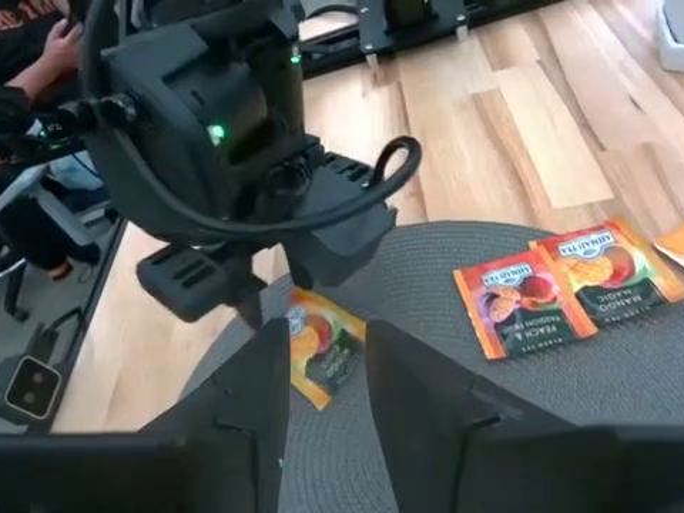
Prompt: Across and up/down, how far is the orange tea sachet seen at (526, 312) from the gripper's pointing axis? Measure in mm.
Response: right: 146 mm / down: 83 mm

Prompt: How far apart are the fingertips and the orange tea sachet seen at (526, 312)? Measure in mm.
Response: 243 mm

